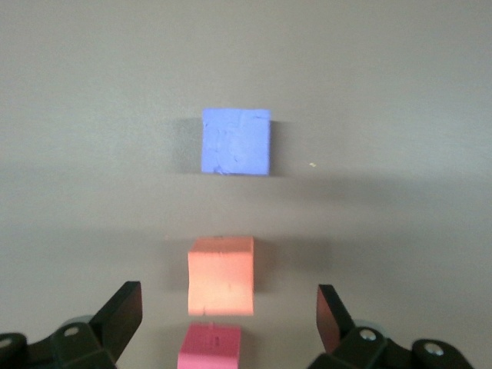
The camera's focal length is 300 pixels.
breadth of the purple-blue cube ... 6 cm.
